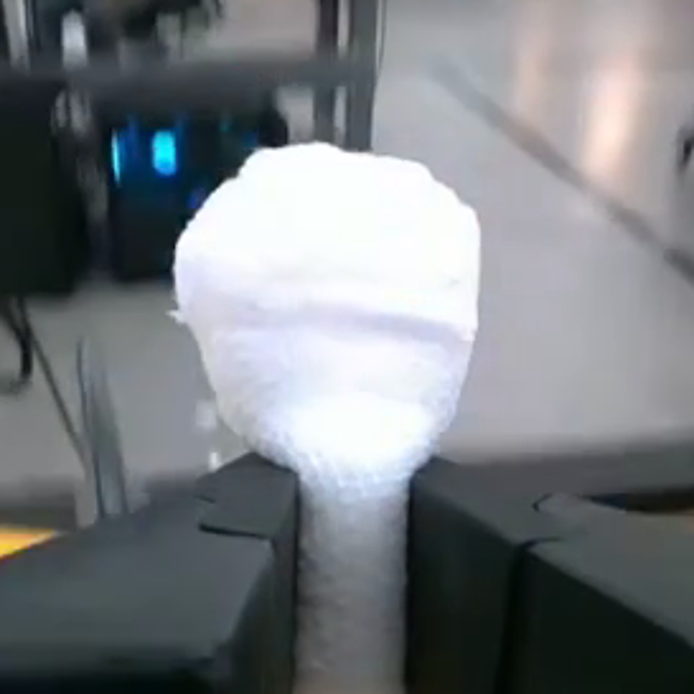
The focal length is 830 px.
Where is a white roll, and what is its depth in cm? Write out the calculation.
Pixel: (326, 265)
Edge pixels: (308, 693), (333, 147)
Size in the image = √((333 - 308)² + (693 - 147)²) = 547 px
Real size ≈ 6.5 cm
Depth = focal length · real size / size in the image = 830 · 6.5 / 547 = 9.9 cm
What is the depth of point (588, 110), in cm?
351.9
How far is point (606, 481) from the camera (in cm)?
31.6
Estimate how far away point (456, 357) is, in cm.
10.1
